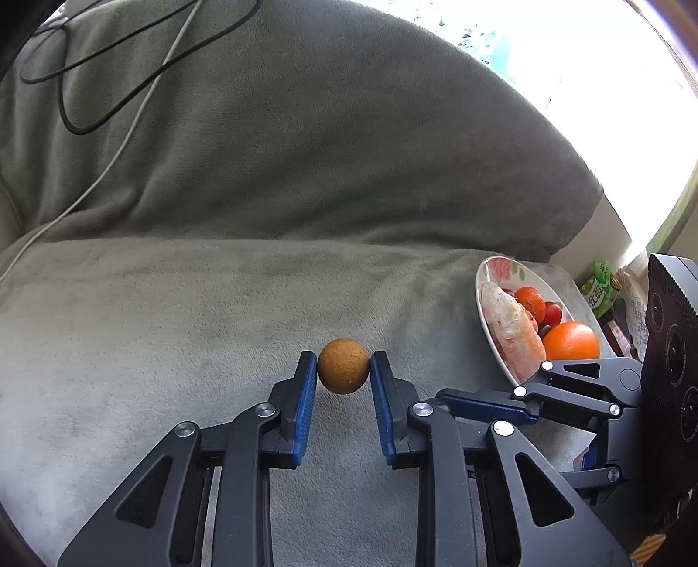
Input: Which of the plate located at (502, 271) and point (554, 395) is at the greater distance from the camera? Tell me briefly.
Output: The plate located at (502, 271) is the farther one.
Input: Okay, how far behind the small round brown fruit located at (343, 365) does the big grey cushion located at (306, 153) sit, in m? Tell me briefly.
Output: Roughly 0.071 m.
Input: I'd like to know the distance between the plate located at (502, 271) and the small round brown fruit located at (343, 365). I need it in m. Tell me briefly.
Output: Roughly 0.213 m.
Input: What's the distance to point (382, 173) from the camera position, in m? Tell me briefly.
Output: Looks like 0.216 m.
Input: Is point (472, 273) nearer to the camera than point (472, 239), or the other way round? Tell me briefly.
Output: Point (472, 273) is nearer.
